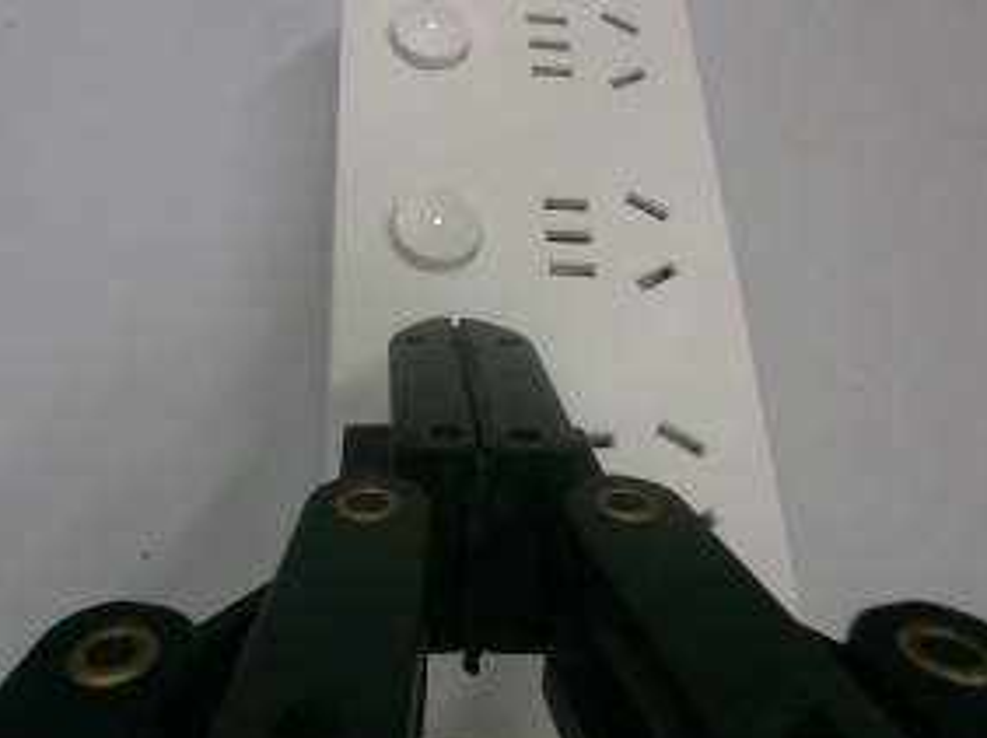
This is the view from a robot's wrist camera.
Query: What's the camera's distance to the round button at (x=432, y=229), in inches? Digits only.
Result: 4.9
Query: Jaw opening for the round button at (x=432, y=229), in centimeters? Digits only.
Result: 1.5
